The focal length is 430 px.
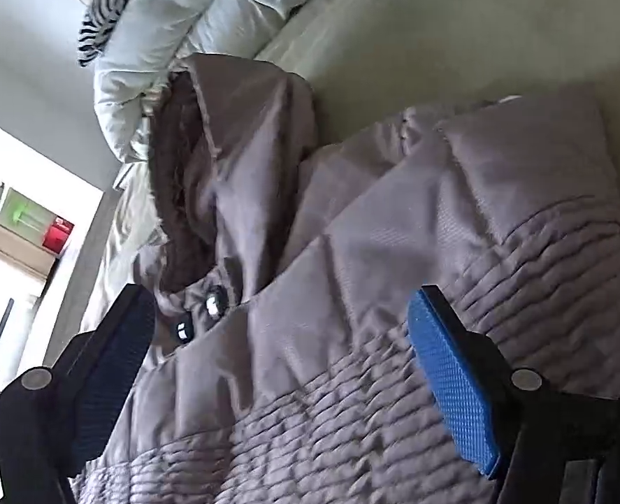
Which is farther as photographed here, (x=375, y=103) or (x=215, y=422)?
(x=375, y=103)

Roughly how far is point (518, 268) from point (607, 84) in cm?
12.0

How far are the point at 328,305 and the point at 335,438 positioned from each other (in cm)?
5.9

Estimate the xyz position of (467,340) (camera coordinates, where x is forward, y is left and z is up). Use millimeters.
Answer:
(92, -35, -20)

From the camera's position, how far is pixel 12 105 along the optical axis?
1.74 metres

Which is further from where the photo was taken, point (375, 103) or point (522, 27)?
point (375, 103)

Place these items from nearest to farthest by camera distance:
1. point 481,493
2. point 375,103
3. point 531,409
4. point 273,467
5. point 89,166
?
point 531,409 → point 481,493 → point 273,467 → point 375,103 → point 89,166

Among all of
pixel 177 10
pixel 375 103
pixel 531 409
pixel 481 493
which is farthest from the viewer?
pixel 177 10

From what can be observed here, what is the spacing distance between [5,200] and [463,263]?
8.815ft

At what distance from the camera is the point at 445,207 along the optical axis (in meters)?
0.15

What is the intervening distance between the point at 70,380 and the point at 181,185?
35.1cm

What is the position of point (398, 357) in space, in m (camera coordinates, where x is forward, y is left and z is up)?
(0.147, -0.031, -0.037)

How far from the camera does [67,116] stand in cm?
199.5

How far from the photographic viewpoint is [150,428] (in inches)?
10.45

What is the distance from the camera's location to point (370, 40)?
37.3 centimetres

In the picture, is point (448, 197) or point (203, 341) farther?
point (203, 341)

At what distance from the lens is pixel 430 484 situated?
0.366 ft

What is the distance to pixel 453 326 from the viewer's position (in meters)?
0.10

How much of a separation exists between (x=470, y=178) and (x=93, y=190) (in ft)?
7.02

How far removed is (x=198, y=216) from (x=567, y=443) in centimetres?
33.8

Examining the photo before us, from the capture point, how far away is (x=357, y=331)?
168 millimetres

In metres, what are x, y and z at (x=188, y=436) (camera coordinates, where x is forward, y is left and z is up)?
(0.233, 0.069, -0.111)

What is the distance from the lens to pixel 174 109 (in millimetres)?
437
